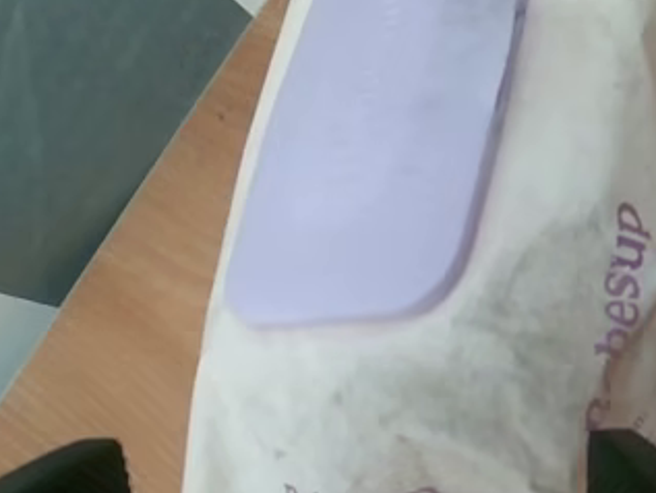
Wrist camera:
(1) Of the pack at (406,456) and the lid at (381,112), is the latter farther from the camera?
Solution: Yes
(2) In this photo, does the surface at (325,127) lie less than 30 centimeters from the point the shot was taken from?
Solution: Yes
(3) In terms of depth, which comes first from the camera: the surface at (423,460) or the surface at (313,42)?
Solution: surface at (423,460)
(4) Could you estimate how far the surface at (191,112) is from the camera? (in cm)
Solution: 36.6
(5) I want to know how far the surface at (110,50) is from the camera. (in cm)
Solution: 34.6
(6) Which is the closer of the two, the surface at (315,378) or the surface at (512,462)?
Solution: surface at (512,462)
(7) In the actual world, the pack at (406,456) is how far from the lid at (381,112)? (in cm)
Solution: 7.4
